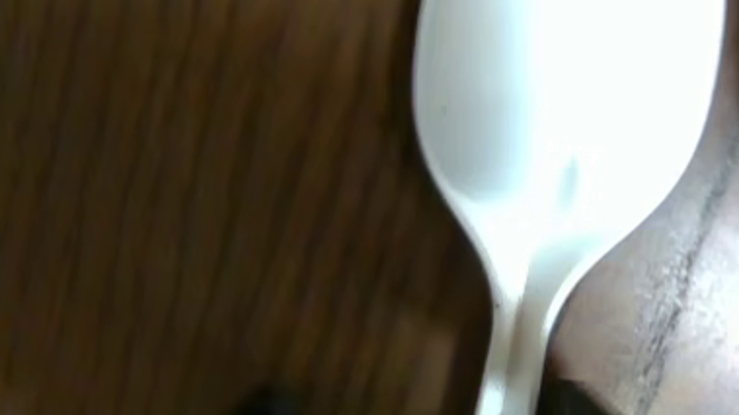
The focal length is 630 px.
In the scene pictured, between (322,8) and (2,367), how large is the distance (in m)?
0.073

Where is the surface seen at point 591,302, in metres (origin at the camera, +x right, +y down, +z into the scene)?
(0.032, 0.014, 0.089)

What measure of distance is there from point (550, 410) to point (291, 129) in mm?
53

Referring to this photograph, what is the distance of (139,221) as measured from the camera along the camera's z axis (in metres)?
0.091

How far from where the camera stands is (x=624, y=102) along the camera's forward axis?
78mm

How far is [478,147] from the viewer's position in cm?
8.1

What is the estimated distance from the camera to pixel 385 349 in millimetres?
94

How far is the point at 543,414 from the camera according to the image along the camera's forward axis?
0.092m

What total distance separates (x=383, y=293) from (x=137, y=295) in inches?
1.41

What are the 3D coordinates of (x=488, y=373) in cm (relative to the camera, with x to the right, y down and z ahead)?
(1.8, 2.4, 9.2)

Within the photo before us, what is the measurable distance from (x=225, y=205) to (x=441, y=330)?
3.6 cm

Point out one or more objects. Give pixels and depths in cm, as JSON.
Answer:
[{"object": "white spoon", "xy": [574, 51], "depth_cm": 7.6}]

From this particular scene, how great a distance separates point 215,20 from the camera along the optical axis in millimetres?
82

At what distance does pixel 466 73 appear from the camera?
78 mm

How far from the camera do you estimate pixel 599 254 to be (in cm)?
8.4
